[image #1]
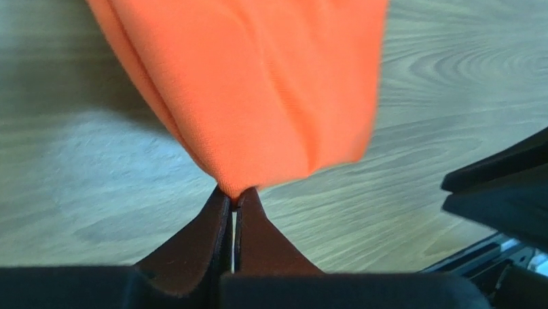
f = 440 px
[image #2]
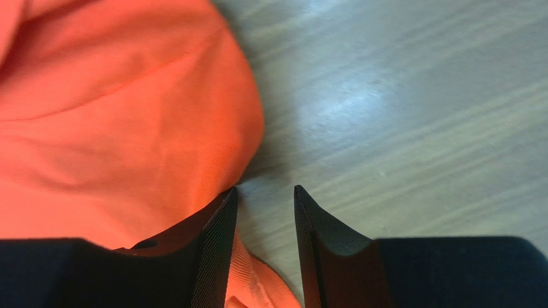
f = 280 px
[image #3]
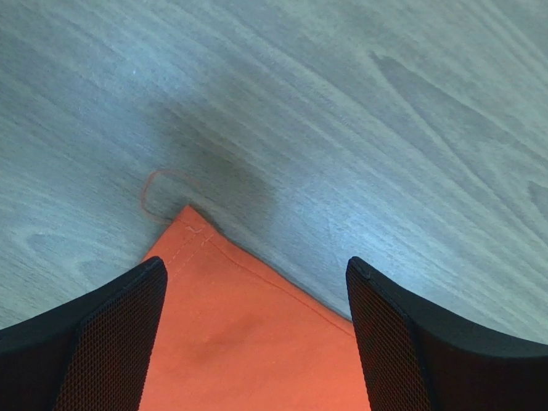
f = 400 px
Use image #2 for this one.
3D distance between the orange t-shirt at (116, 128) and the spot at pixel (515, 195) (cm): 24.3
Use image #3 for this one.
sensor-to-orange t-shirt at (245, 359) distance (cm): 22.4
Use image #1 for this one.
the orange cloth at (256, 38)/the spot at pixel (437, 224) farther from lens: spot at pixel (437, 224)
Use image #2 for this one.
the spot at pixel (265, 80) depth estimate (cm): 13.7
